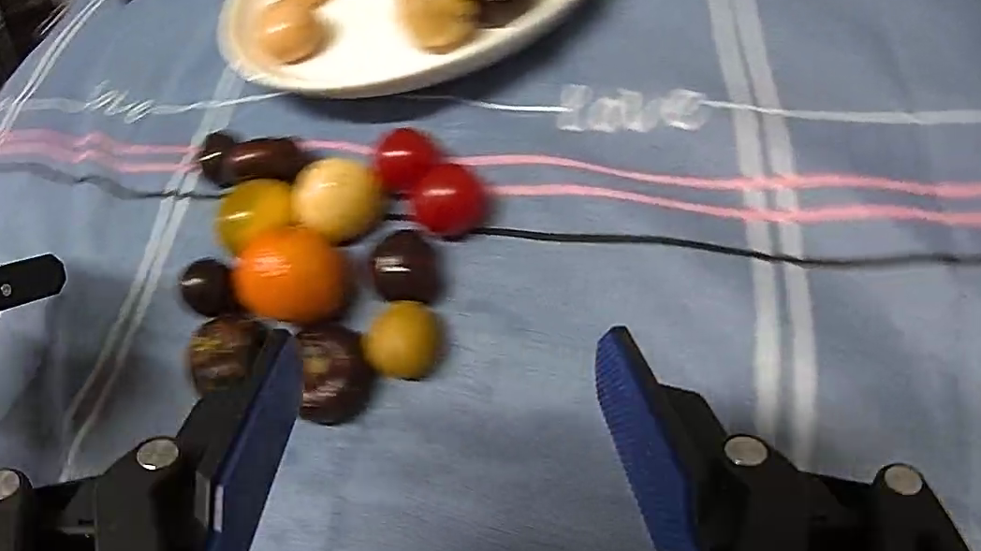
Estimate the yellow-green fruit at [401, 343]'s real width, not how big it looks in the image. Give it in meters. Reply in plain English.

The true width of the yellow-green fruit at [401, 343] is 0.027 meters.

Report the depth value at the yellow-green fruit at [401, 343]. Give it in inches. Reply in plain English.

The distance between the lens and the yellow-green fruit at [401, 343] is 8.0 inches.

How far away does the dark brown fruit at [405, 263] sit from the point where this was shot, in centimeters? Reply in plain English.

Relative to the camera, the dark brown fruit at [405, 263] sits at a depth of 22.3 centimeters.

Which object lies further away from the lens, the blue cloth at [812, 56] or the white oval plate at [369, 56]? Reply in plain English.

Of the blue cloth at [812, 56] and the white oval plate at [369, 56], the more distant from the viewpoint is the white oval plate.

